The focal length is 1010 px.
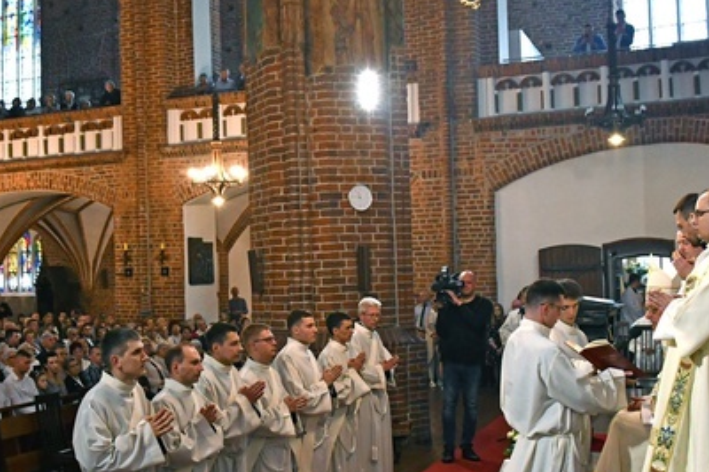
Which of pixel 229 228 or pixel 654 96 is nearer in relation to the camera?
pixel 654 96

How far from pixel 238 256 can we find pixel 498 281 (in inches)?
265

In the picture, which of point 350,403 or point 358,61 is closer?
point 350,403

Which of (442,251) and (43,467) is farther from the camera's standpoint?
(442,251)

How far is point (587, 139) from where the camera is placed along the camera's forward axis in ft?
55.2

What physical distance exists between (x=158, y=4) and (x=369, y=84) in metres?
10.0

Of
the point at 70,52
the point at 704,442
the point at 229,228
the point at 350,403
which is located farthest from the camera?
the point at 70,52

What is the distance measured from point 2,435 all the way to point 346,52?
473 centimetres

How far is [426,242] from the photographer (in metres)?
17.3

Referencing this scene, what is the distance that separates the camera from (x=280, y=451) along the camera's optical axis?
6.46 metres

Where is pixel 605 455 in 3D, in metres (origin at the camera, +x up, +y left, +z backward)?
(-1.24, -1.41, -5.88)

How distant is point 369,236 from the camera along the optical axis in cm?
971

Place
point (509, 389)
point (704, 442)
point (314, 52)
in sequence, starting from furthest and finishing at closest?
point (314, 52), point (509, 389), point (704, 442)

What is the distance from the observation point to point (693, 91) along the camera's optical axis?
53.5ft

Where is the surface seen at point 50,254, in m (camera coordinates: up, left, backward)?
(-0.50, 8.08, -26.05)

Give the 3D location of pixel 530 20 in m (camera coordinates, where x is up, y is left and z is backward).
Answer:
(4.91, -3.97, -23.53)

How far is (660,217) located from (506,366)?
37.5ft

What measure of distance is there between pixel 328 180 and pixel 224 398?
400 cm

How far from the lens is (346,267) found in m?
9.50

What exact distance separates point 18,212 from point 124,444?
61.6 feet

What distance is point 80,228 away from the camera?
24.4 m

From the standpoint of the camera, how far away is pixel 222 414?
5656 millimetres

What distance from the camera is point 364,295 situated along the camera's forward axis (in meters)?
9.62
